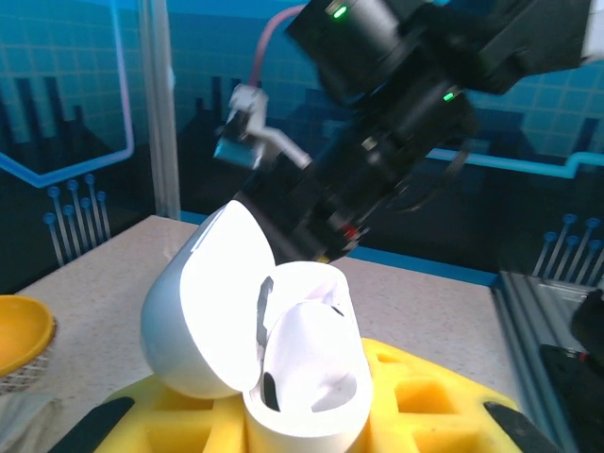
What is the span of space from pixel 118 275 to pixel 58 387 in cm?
22.5

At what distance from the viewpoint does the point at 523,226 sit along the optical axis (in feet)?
2.192

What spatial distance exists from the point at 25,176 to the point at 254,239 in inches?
23.48

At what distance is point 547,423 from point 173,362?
1.659ft

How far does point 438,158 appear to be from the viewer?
66.5cm

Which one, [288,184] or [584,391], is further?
[584,391]

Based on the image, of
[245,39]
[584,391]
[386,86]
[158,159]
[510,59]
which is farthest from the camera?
[158,159]

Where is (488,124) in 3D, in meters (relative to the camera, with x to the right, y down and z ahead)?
(0.318, -0.174, 0.622)

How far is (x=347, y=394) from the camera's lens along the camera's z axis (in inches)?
2.43

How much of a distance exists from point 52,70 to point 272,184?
0.524m

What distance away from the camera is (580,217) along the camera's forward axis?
636 millimetres

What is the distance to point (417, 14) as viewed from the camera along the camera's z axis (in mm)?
214

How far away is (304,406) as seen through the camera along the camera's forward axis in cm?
6.3

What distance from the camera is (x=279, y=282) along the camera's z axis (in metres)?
0.093

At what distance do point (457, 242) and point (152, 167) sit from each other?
2.156 feet

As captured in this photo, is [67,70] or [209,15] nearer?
[67,70]

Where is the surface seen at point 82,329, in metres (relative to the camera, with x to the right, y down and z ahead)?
(-0.293, 0.139, 0.486)

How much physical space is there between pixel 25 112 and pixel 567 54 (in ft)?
2.070

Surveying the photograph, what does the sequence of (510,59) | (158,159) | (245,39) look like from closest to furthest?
(510,59) < (245,39) < (158,159)

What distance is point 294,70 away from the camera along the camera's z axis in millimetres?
679

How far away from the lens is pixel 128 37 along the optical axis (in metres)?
0.671

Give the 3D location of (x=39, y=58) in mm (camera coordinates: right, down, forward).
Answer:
(-379, -241, 524)

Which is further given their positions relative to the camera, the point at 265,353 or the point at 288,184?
the point at 288,184
